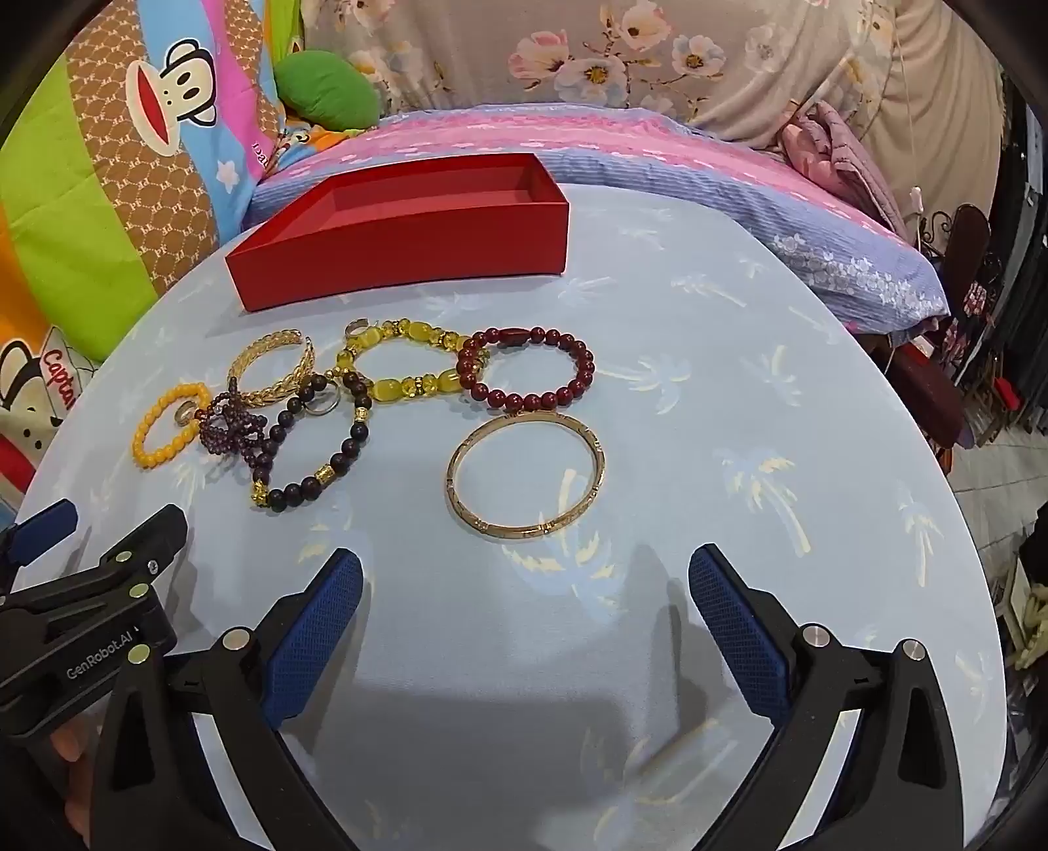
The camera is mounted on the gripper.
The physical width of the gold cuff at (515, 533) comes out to 2.5 inches.
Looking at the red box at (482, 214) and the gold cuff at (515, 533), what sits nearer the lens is the gold cuff.
